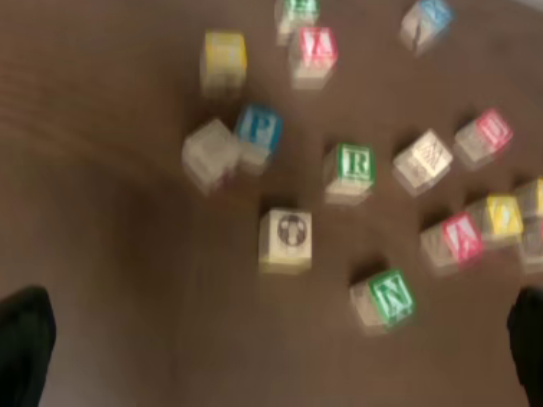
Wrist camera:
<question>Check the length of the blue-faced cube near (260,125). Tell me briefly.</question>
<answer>Approximately 4.7 cm.</answer>
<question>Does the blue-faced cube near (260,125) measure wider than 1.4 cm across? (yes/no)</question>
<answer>yes</answer>
